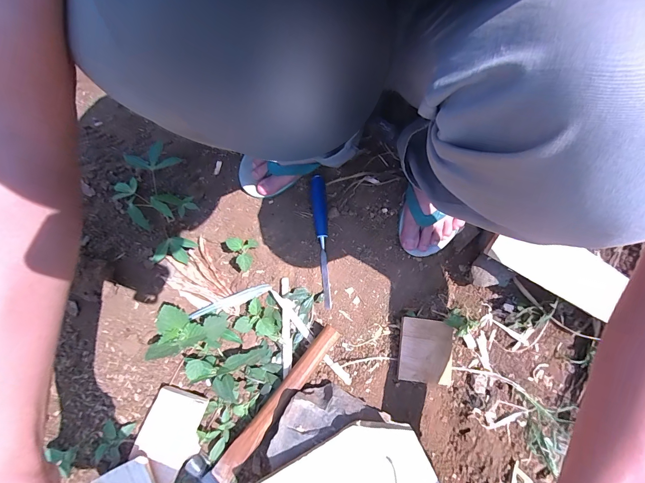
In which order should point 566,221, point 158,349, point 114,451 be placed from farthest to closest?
1. point 114,451
2. point 158,349
3. point 566,221

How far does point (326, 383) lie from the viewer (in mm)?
485

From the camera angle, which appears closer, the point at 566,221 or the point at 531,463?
the point at 566,221

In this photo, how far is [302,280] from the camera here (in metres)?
0.536

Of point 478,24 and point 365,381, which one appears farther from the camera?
point 365,381

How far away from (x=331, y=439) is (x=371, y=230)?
0.323 metres

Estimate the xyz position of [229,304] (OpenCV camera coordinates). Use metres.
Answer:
(-0.144, 0.097, 0.497)

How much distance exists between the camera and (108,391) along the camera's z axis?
1.476 feet

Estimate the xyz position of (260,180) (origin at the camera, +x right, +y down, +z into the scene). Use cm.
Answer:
(-10.5, -10.4, 54.5)

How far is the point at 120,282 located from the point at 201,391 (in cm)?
20.1

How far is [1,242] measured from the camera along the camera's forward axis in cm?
21.0

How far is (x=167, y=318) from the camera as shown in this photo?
41.7 centimetres

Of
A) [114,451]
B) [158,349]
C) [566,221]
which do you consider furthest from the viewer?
[114,451]

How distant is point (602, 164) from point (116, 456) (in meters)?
0.605

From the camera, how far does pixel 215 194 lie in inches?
21.11

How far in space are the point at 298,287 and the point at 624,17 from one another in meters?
0.468

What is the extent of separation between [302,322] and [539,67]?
443 millimetres

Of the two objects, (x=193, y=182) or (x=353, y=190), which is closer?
(x=193, y=182)

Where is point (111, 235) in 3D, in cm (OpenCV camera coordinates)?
(-29.7, -0.9, 45.2)

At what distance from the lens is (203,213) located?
510 mm

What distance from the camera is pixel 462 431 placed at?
1.543ft

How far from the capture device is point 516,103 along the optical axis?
0.150 meters

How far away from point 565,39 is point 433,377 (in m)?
0.470
